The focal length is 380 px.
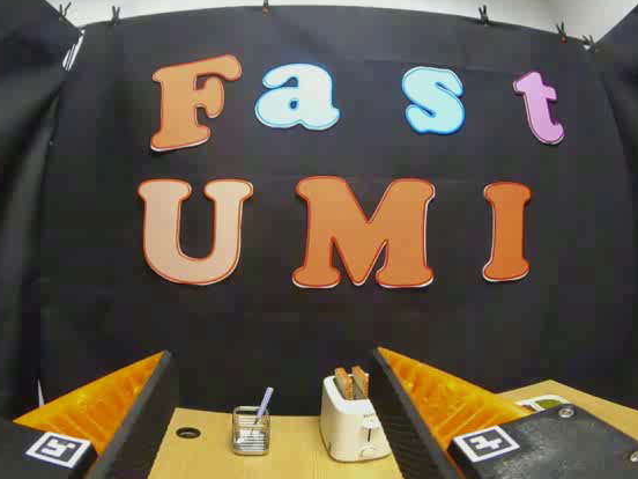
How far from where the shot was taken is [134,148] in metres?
0.92

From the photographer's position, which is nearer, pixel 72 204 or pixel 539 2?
pixel 72 204

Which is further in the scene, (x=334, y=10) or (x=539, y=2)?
(x=539, y=2)

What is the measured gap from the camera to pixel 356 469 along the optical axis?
0.58 metres

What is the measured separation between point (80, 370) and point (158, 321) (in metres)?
0.30

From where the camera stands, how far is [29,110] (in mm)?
782

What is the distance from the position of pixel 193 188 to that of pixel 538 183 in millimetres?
1000

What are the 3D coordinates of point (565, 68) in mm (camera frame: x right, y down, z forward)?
(1011, -713, 1114)

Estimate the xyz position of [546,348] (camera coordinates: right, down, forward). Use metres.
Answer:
(0.694, 0.396, 0.957)

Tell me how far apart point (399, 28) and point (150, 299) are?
1216 mm

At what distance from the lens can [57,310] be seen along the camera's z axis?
826mm

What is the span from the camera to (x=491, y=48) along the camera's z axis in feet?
3.56

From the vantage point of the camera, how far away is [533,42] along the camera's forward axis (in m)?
1.12

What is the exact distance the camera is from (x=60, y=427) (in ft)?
0.26

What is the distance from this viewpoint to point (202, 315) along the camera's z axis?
0.87 m

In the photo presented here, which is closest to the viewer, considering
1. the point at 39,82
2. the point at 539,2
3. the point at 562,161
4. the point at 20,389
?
the point at 20,389

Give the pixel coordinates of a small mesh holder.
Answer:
(251,432)

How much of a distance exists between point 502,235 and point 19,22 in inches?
61.97
